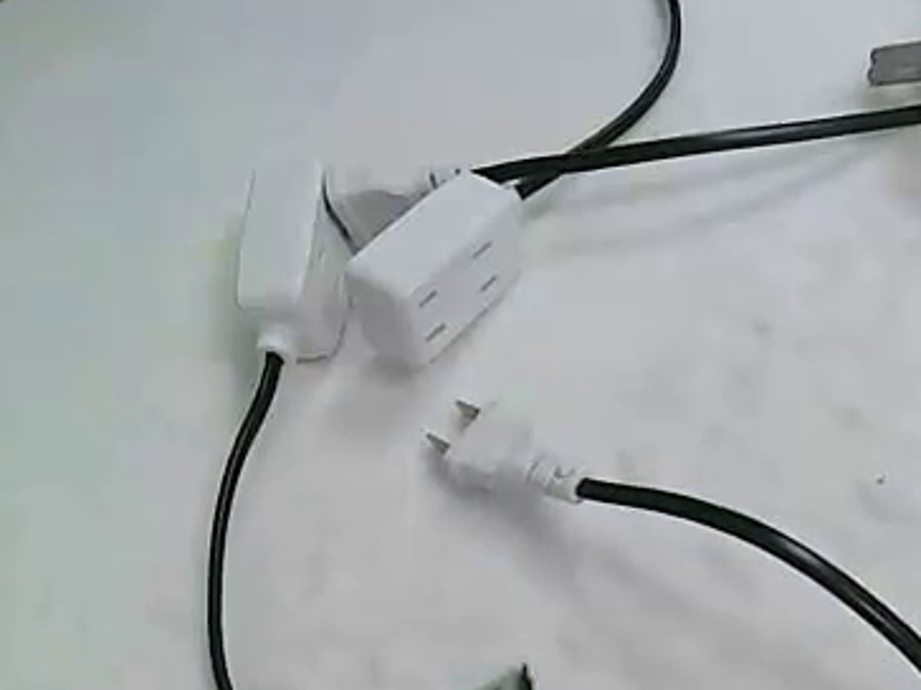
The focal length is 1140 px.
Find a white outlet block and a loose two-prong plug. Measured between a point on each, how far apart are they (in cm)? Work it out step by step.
White outlet block: pixel (436, 264), depth ≈ 29.3 cm
Loose two-prong plug: pixel (487, 438), depth ≈ 28.5 cm
Offset across the image ≈ 4.7 cm
Depth offset = 29.3 − 28.5 = 0.8 cm
Distance = √(offset across the image² + depth offset²) = √(4.7² + 0.8²) = 4.8 cm
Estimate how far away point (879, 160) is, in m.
0.305
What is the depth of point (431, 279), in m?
0.292
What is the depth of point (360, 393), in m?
0.304
